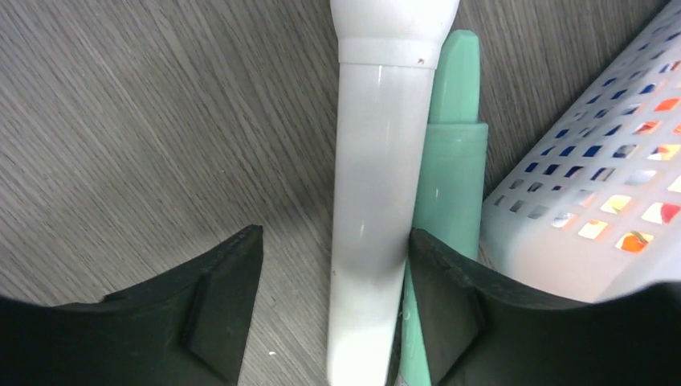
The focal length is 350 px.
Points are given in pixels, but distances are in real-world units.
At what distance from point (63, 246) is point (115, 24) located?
0.09 m

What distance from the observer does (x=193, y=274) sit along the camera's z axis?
0.09 m

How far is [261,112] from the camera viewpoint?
14.5 centimetres

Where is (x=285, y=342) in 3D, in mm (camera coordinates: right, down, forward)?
(-29, 77, 181)

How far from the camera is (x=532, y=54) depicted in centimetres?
16.6

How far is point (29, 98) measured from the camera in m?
0.12

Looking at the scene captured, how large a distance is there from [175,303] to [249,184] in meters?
0.09

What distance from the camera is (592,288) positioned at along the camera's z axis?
0.10 metres

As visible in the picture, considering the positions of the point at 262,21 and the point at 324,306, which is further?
the point at 324,306

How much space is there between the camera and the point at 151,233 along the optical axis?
148mm

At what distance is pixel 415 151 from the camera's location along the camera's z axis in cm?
13.0

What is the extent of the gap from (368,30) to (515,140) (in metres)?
0.11

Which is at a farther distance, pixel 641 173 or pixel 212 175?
pixel 212 175

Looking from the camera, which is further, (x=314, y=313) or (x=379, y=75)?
(x=314, y=313)

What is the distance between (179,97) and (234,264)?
72 millimetres

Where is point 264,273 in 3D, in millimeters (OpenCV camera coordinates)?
(-36, 37, 166)

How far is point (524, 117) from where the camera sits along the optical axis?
0.571ft

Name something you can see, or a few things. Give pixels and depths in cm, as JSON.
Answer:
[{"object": "basket", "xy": [578, 194], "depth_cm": 12.6}, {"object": "teal microphone", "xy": [455, 169], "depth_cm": 14.0}, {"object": "white microphone", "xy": [373, 161], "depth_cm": 12.7}]
